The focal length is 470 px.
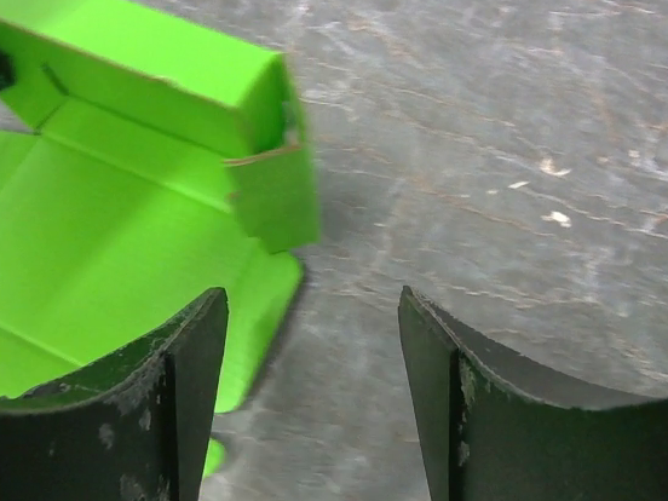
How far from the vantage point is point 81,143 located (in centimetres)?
20.5

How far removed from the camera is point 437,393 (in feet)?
0.346

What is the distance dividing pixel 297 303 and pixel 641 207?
0.528 feet

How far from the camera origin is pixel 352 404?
18.6 cm

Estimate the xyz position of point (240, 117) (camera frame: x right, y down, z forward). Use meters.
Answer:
(-0.025, -0.036, 0.126)

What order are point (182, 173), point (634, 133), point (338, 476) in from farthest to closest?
point (634, 133) → point (182, 173) → point (338, 476)

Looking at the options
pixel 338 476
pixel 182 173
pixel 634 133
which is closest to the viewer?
pixel 338 476

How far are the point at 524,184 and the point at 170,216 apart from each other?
0.518ft

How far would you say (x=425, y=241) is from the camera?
206 mm

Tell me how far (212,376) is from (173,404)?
0.113 ft

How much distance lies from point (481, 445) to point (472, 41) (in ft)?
0.702

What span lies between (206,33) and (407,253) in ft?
0.386

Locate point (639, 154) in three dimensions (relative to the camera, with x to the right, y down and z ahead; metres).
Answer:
(0.143, -0.045, 0.223)

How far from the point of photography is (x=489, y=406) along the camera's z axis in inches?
2.93

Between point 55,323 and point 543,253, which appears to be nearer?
point 55,323

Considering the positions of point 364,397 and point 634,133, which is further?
point 634,133

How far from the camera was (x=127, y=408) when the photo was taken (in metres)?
0.070

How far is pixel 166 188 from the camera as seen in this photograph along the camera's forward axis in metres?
0.202

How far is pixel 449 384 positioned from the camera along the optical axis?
0.313ft

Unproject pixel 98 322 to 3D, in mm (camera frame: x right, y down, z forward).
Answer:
(-95, 29, 187)

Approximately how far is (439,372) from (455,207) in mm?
122

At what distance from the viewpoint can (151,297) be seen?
0.623ft
